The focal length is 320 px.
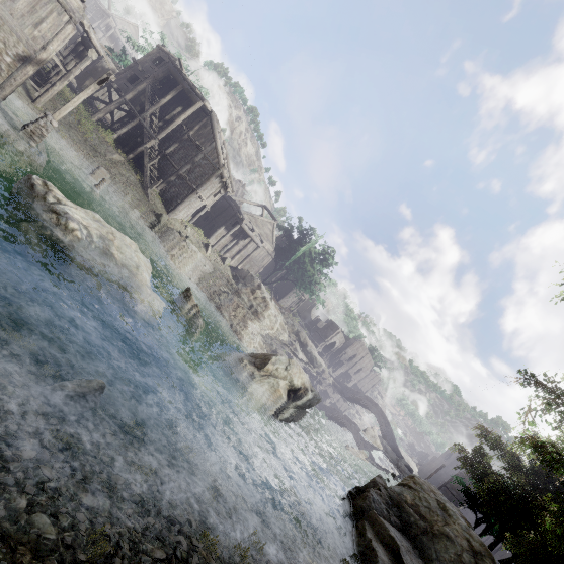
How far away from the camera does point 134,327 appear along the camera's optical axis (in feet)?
40.8

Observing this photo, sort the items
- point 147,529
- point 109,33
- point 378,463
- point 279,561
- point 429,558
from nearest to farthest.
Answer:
point 147,529
point 279,561
point 429,558
point 378,463
point 109,33

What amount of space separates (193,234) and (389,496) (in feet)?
90.2

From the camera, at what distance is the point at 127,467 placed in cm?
587

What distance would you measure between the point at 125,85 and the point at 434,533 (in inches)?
1517

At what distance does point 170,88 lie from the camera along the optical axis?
3151cm

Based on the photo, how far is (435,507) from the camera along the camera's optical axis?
15.5m

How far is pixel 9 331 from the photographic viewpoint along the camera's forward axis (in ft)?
21.4

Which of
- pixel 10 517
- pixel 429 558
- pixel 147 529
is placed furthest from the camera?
pixel 429 558

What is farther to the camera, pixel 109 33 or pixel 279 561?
pixel 109 33

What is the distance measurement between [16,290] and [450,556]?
18.3 meters

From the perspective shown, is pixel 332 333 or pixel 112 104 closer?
pixel 112 104

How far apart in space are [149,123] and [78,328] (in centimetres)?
2592

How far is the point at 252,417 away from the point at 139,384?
28.4 feet

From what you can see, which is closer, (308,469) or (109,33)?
(308,469)

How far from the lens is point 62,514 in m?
4.07

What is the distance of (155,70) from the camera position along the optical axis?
96.7 ft

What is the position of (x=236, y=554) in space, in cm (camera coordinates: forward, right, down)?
(616, -91, 537)

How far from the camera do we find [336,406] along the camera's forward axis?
49.5m

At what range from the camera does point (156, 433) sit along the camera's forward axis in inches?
310

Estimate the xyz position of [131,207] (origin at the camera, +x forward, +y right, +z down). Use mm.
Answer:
(24142, -11355, -5594)

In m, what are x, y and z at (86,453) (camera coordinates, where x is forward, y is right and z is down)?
(5.42, -3.41, 2.98)

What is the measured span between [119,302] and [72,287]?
1819 millimetres
